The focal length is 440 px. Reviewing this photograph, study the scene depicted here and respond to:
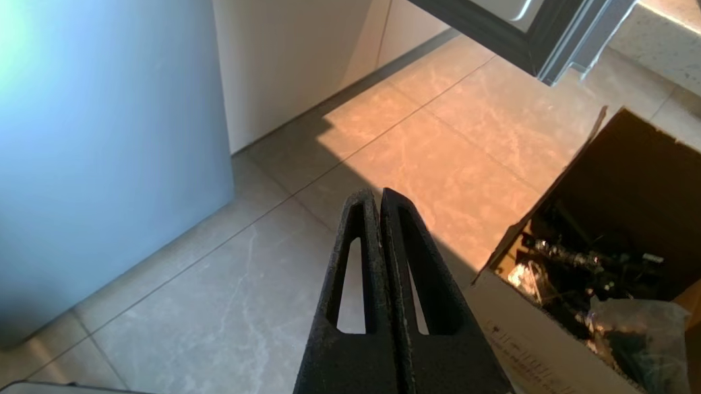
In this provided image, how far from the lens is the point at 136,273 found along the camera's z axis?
1001 mm

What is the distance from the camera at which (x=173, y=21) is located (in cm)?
68.1

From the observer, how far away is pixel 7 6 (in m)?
0.511

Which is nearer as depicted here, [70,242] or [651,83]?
[70,242]

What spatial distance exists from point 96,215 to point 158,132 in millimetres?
201

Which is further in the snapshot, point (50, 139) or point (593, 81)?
point (593, 81)

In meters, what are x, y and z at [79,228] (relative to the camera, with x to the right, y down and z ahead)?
(-0.511, 0.060, 0.797)

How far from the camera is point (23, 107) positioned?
0.590 meters

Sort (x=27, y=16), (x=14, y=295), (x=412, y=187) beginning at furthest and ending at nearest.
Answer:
1. (x=412, y=187)
2. (x=14, y=295)
3. (x=27, y=16)

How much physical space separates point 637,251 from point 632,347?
1.269ft

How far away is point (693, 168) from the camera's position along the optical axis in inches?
35.97

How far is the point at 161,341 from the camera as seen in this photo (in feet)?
3.031

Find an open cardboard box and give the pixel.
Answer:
(616, 295)

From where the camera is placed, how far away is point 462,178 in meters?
1.285

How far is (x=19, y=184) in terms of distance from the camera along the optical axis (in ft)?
2.141

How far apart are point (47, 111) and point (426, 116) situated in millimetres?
1059

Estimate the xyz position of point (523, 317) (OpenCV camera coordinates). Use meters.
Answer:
(0.313, 0.219, 0.780)

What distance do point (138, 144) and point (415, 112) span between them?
2.936 feet
